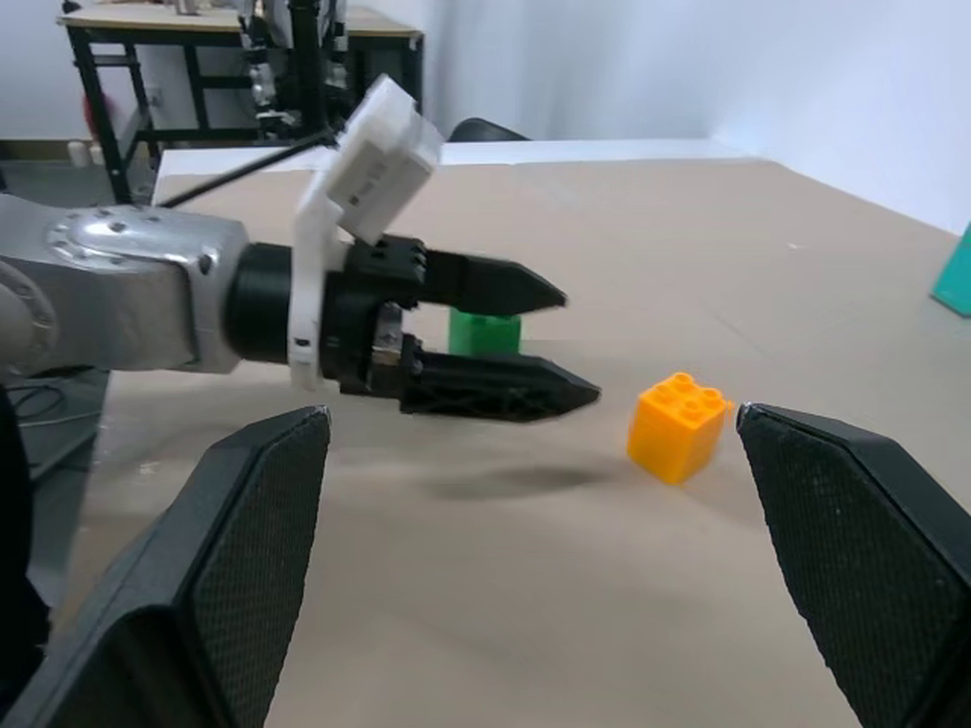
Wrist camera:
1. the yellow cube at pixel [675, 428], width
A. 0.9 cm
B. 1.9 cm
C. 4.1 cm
C
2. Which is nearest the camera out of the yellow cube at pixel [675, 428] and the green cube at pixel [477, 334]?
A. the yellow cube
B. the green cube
A
